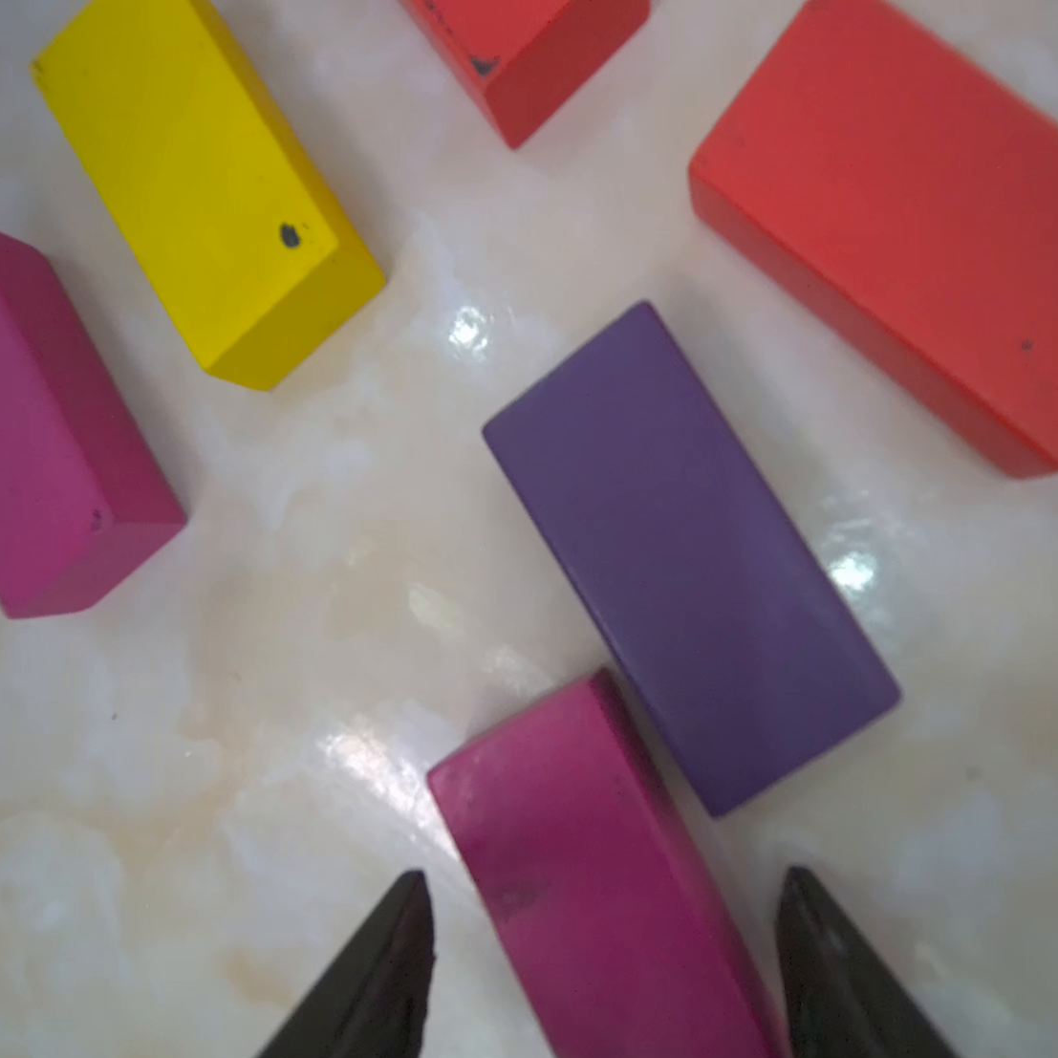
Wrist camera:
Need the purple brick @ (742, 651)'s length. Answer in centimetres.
5.9 cm
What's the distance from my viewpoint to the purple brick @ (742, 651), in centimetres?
8.5 cm
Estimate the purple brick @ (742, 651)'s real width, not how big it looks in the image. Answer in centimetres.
2.9 cm
